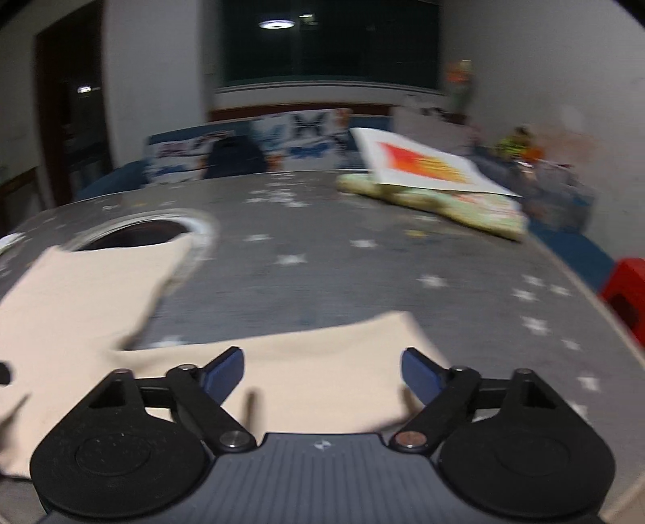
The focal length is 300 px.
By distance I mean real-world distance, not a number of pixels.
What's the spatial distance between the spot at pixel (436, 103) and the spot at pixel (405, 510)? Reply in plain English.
About 2.77 metres, straight-line.
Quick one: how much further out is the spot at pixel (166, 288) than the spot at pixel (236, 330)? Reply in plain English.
0.05 metres, approximately.
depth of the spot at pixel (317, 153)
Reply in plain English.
It's 1.67 metres away.
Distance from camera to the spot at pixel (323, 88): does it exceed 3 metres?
no
